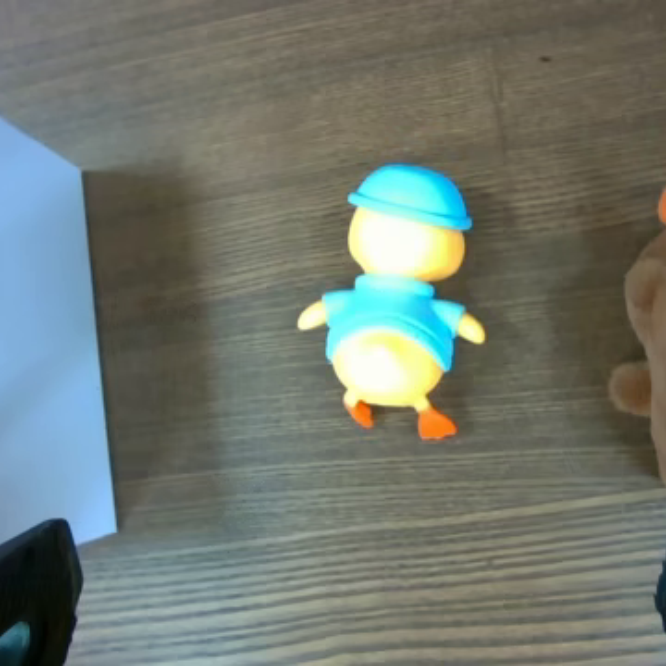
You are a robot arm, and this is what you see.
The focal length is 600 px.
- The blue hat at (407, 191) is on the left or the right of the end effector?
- Right, no doubt.
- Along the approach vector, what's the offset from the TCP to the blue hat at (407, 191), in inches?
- 7.0 inches forward.
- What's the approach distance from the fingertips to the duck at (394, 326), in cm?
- 14.4 centimeters.
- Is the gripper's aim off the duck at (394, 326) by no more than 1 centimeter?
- No
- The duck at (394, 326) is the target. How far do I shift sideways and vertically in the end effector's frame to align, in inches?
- Go 0.2 inches right and 1.0 inches down.
